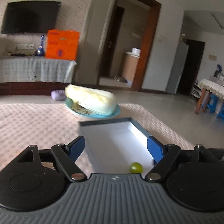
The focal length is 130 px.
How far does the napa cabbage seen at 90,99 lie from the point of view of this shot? 0.43 metres
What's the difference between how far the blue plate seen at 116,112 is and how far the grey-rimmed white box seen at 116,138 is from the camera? 0.10 metres
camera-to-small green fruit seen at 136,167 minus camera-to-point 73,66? -1.29 metres
